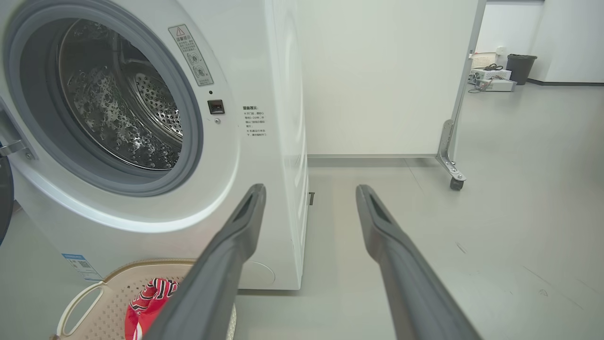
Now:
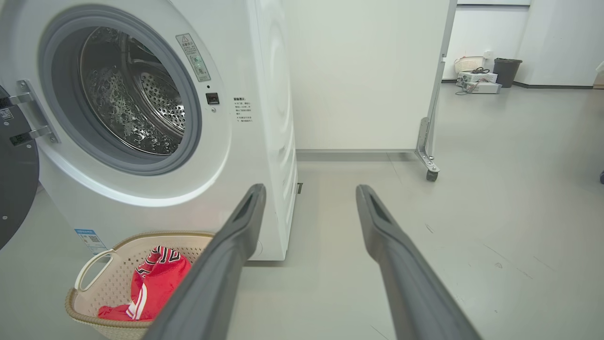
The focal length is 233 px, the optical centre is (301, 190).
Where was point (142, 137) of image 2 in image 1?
[138, 145]
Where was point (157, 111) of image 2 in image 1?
[155, 116]
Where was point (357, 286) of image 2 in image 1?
[386, 322]
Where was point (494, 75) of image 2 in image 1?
[508, 72]
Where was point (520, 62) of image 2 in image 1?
[534, 58]
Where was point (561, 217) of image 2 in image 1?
[603, 233]
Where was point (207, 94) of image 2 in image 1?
[210, 102]
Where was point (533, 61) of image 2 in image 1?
[548, 57]
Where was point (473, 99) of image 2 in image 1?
[487, 98]
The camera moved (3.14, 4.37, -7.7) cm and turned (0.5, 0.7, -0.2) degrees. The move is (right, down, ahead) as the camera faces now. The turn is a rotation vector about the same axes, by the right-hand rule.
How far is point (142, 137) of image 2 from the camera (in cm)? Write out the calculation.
In image 1: (138, 145)
Lens distortion: small
With the camera's turn undone = (138, 145) rotated by (-0.5, -0.7, 0.2) degrees = (134, 146)
Disparity in y = 146 - 137 = 9 px, too small to triangulate
Depth ~ 63.3 cm
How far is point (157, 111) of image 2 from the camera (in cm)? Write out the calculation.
In image 1: (155, 116)
Lens distortion: small
With the camera's turn undone = (155, 116) rotated by (-0.5, -0.7, 0.2) degrees = (152, 117)
Disparity in y = 117 - 111 = 6 px, too small to triangulate
Depth ~ 65.2 cm
